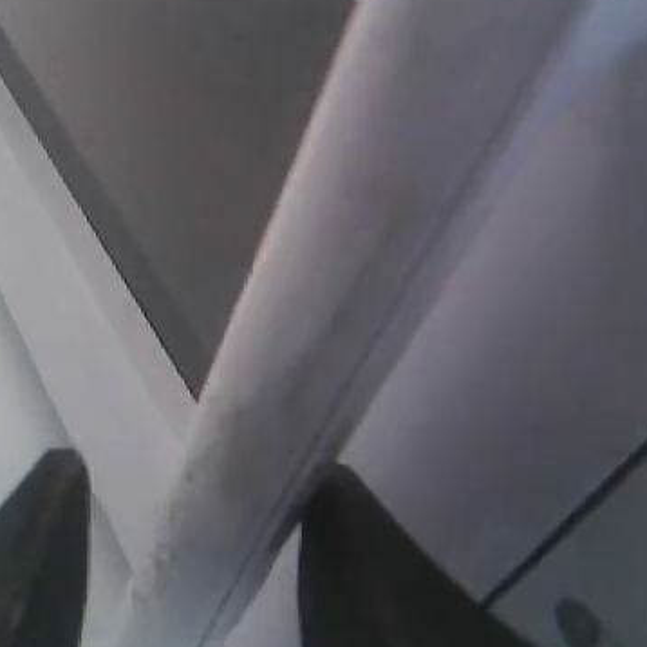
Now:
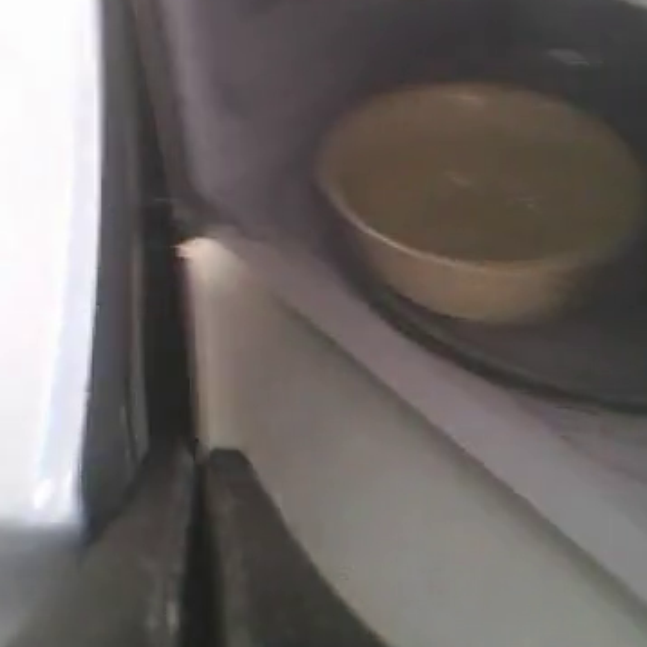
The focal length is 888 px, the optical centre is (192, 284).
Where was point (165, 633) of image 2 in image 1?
on the gripper
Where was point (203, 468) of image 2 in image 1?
on the gripper
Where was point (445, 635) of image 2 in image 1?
hidden
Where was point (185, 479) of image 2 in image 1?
on the gripper
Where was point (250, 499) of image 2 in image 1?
on the gripper
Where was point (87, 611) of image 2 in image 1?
on the gripper
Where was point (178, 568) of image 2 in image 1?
on the gripper
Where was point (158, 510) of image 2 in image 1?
on the gripper
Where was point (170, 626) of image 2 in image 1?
on the gripper
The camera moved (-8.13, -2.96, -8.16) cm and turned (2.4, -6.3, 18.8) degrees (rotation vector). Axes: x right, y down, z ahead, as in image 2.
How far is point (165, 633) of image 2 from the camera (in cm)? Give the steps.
In image 1: it moves with the camera, so can't triangulate
Depth: about 7.5 cm
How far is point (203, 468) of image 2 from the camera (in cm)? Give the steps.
In image 1: it moves with the camera, so can't triangulate
Depth: about 10.9 cm
